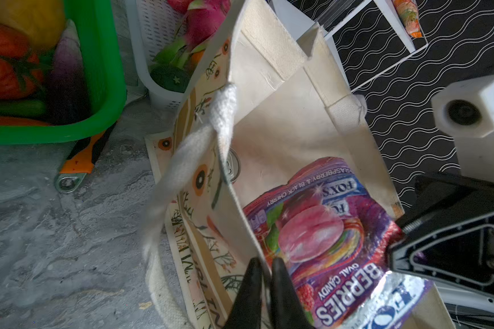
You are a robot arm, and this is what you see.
In order to align with the yellow vegetable, should the arm translate left or right?

left

Lining up with the green basket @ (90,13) — what's the left/right and up/down move for the gripper?

left 24.0cm; up 13.8cm

What's the remaining forward stroke to the yellow vegetable?

22.3cm

Please report the distance between the lens and the green basket.

26.0cm

